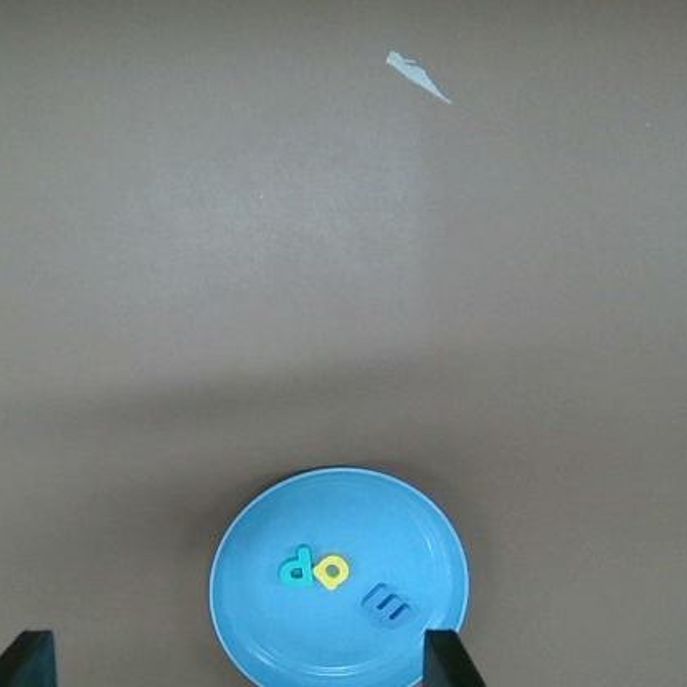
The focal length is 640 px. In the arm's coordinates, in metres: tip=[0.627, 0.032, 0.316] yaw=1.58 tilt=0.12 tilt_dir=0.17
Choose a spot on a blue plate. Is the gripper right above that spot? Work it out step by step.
Blue plate: at (293, 648)
Spot straight below the gripper: (258, 400)
Offset right in the picture ≈ 0.022 m
Offset up in the picture ≈ -0.200 m
Picture right, in the arm's axes = (cos(yaw), sin(yaw)) = (cos(1.58), sin(1.58)) = (-0.009, 1.000)
Picture up, in the arm's axes = (-sin(yaw), cos(yaw)) = (-1.000, -0.009)
Move = offset right × picture right + offset up × picture up = 0.022 × (-0.009, 1.000) + (-0.200) × (-1.000, -0.009) = (0.200, 0.024) m
Goal = tip + move = (0.627, 0.032) + (0.200, 0.024) = (0.827, 0.056) m
Distance to move = √(0.200² + 0.024²) = 0.201 m
Lined up (within 0.02 m)? 0.201 ≥ 0.02, so no
